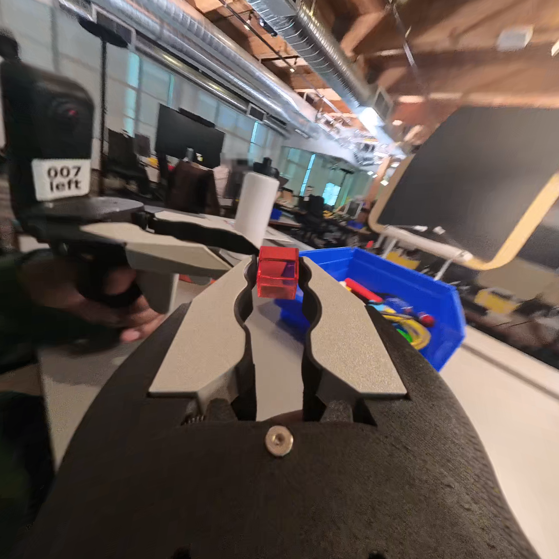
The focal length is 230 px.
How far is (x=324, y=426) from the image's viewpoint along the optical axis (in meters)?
0.05

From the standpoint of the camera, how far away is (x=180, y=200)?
226.2cm

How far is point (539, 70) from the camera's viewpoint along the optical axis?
3.04 metres

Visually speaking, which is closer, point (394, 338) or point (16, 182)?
point (394, 338)

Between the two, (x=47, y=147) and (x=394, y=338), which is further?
(x=47, y=147)

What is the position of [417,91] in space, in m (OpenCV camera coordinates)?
(2.311, -3.133, 3.916)

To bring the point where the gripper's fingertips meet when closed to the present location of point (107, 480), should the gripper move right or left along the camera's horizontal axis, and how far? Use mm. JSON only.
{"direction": "left", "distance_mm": 32}

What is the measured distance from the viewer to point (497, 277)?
1518 mm

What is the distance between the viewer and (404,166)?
667 mm

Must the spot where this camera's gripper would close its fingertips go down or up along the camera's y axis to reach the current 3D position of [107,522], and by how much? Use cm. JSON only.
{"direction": "down", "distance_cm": 5.6}

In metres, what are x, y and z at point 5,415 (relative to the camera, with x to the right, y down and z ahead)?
(-0.236, 0.117, 0.202)

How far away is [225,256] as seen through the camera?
1.728ft

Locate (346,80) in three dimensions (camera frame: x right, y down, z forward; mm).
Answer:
(944, -2808, 3315)

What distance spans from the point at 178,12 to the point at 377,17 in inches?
111.60

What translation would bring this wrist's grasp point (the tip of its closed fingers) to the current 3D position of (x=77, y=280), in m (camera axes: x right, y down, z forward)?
(-0.140, 0.015, 0.011)

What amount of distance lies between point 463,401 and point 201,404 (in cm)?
37.8

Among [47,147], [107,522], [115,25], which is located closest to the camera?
[107,522]

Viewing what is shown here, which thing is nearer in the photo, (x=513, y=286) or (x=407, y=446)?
(x=407, y=446)

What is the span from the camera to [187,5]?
347.5 cm

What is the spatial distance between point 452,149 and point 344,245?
4107 mm

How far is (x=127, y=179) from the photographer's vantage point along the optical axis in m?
3.60

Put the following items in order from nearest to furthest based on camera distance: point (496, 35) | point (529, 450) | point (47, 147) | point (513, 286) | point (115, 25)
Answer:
point (47, 147) → point (529, 450) → point (513, 286) → point (496, 35) → point (115, 25)

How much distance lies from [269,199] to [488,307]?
5.969 feet

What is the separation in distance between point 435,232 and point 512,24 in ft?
11.55

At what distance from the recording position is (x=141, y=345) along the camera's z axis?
0.250ft

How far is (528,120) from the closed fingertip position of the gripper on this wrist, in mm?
801

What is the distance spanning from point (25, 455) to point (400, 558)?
9.26 inches
